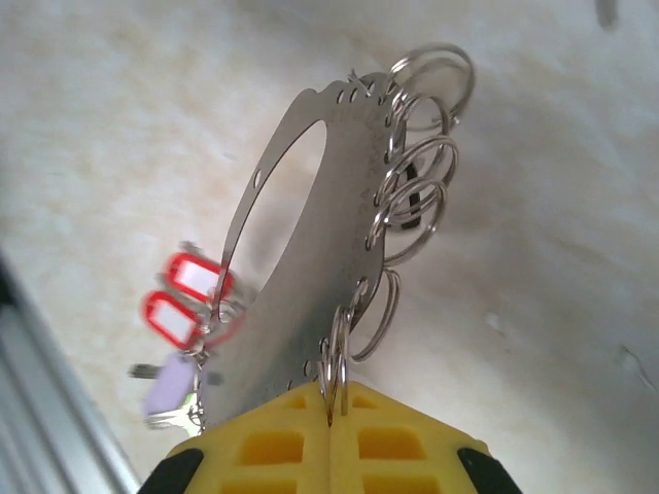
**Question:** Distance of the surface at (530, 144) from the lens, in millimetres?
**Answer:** 188 millimetres

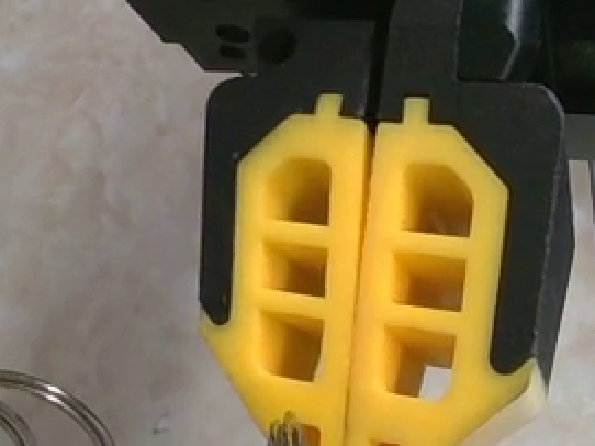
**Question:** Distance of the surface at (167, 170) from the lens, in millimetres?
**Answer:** 524 millimetres

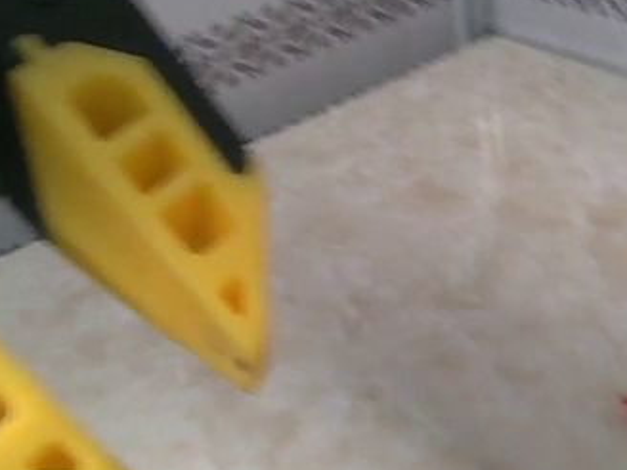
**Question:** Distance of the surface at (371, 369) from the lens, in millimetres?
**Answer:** 484 millimetres

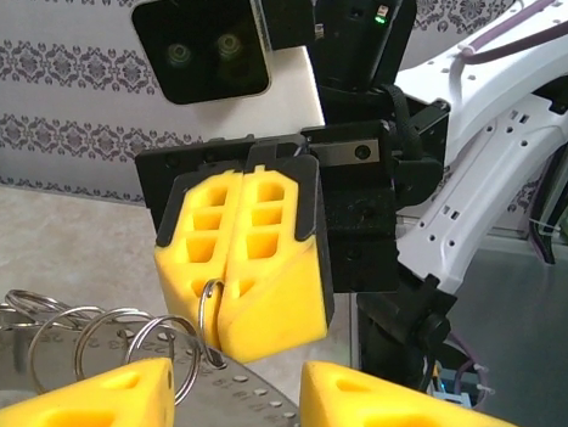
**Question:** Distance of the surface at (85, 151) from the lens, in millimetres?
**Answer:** 826 millimetres

